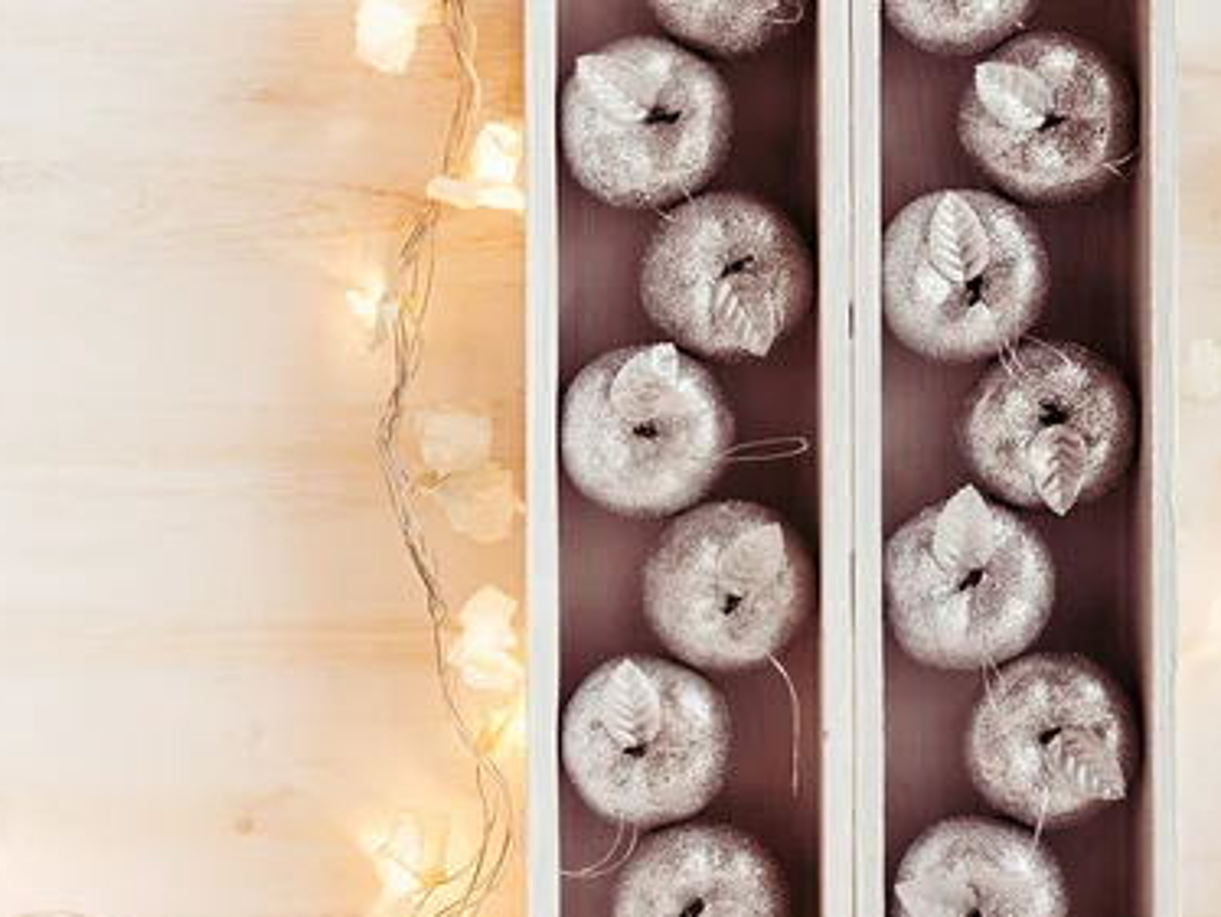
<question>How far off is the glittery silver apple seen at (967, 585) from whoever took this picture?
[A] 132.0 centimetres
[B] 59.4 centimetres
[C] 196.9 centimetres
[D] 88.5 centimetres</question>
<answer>D</answer>
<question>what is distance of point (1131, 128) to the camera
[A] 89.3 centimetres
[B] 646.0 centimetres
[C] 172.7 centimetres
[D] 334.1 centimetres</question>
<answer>A</answer>
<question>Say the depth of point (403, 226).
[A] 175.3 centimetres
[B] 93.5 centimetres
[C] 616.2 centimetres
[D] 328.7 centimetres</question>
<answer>B</answer>
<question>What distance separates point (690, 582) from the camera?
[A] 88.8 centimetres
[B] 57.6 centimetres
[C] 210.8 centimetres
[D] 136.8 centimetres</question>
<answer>A</answer>
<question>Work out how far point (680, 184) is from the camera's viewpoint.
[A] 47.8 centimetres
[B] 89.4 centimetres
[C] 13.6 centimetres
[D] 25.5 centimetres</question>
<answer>B</answer>
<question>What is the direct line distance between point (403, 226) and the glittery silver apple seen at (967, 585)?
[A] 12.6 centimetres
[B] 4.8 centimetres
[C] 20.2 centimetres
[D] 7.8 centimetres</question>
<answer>C</answer>
